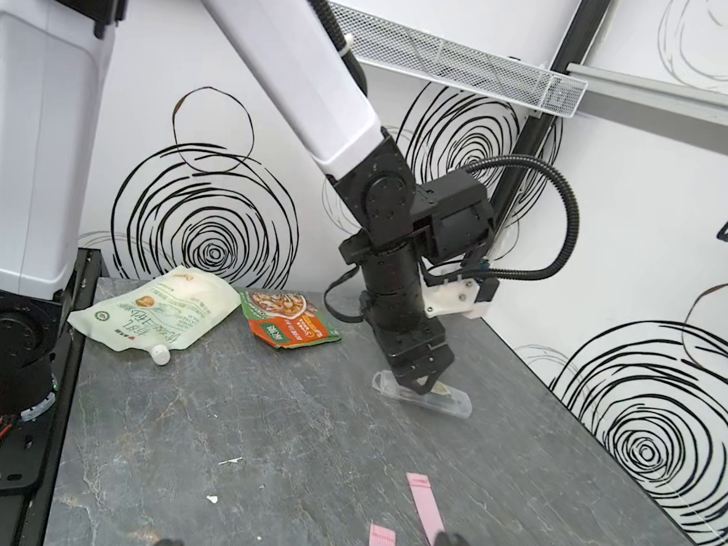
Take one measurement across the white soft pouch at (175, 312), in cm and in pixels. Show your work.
Real span ≈ 19.5 cm
Edge pixels: (104, 343), (231, 289)
Apparent span = √((231 − 104)² + (343 − 289)²) = 138 px
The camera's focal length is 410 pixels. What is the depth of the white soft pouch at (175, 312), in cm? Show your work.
Depth = focal length × real span / apparent span = 410 × 19.5 / 138 = 57.9 cm
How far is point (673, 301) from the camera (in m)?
0.58
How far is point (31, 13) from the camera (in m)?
0.23
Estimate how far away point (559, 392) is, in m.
0.72
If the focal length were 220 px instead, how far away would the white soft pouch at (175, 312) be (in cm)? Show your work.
Depth = focal length × real span / apparent span = 220 × 19.5 / 138 = 31.1 cm
